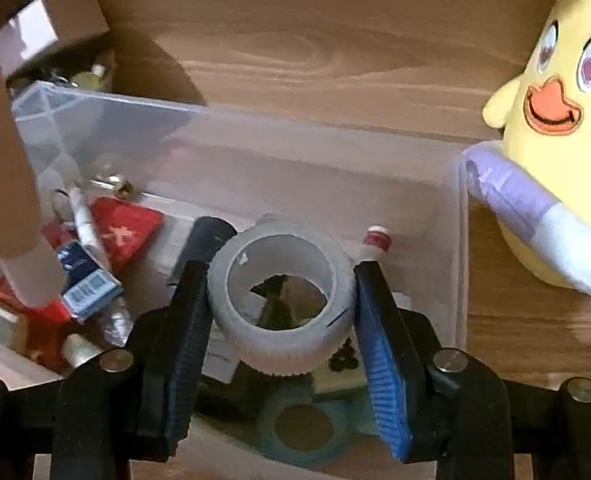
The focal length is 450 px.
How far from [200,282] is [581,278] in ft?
0.502

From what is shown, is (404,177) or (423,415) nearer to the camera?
(423,415)

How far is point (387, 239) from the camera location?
248 mm

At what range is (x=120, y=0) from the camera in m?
0.295

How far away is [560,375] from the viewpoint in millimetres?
204

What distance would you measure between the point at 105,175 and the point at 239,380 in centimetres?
18.6

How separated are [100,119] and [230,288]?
184 millimetres

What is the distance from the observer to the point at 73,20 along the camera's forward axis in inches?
10.48

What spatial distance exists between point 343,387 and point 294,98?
0.765 feet

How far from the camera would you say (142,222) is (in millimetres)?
264

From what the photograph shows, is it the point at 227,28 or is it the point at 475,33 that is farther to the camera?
the point at 227,28

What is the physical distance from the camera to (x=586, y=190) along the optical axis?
6.67 inches

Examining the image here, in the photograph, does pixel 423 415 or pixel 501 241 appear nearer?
pixel 423 415

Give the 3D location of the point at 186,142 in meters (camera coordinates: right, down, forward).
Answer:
(-0.060, -0.053, 0.242)

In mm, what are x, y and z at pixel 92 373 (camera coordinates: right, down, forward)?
(-37, 26, 76)

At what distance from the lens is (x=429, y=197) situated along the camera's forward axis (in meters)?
0.231

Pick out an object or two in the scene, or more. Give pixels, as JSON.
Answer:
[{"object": "clear bin", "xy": [454, 205]}, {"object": "tape roll", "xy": [278, 300]}]

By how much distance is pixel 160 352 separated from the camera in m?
0.085
